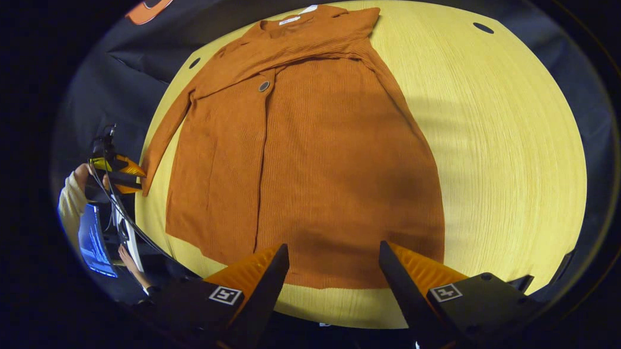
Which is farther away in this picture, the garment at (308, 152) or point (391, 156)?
The garment at (308, 152)
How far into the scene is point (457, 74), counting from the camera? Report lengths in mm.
Approx. 172 mm
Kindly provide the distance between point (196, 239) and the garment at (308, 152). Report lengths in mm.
Approx. 250 mm
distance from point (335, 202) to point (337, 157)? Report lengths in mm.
Approx. 55 mm
